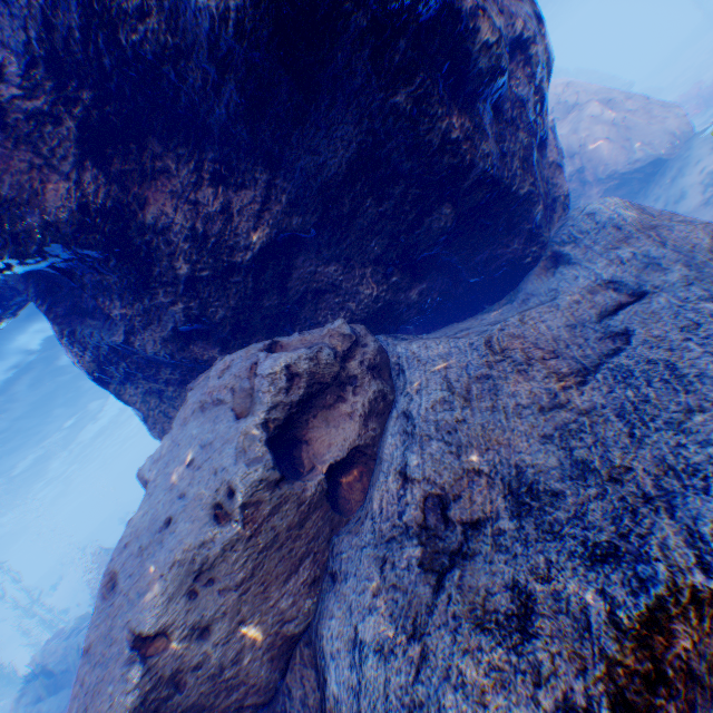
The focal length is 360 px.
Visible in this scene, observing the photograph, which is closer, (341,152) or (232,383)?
(341,152)

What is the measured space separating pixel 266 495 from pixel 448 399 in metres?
1.82

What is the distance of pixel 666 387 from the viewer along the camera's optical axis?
7.36ft

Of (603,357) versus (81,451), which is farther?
(81,451)

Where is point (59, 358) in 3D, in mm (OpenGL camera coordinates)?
(-14821, -83, -17797)

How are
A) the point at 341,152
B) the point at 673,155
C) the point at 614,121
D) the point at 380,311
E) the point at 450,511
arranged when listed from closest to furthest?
the point at 450,511
the point at 341,152
the point at 380,311
the point at 673,155
the point at 614,121

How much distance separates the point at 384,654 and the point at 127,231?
12.5ft

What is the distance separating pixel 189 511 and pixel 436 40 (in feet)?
13.8

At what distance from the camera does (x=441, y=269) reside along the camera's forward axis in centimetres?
504

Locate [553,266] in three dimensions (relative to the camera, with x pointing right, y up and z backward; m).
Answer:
(2.48, 1.13, -4.50)

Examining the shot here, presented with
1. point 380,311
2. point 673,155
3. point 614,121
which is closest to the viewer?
point 380,311

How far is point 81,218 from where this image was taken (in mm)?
2982

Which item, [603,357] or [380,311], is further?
[380,311]

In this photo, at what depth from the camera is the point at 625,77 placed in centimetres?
5881

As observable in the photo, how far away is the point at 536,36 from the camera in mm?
3566

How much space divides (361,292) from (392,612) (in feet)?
10.8

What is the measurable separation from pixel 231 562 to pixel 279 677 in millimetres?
994

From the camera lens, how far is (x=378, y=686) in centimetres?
194

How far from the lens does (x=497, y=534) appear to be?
220cm

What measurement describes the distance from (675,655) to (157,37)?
14.5ft

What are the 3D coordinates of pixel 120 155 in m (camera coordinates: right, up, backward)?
(-1.96, 1.67, -2.97)

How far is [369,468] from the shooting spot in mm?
3746

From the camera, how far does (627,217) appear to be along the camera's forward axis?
12.8 feet
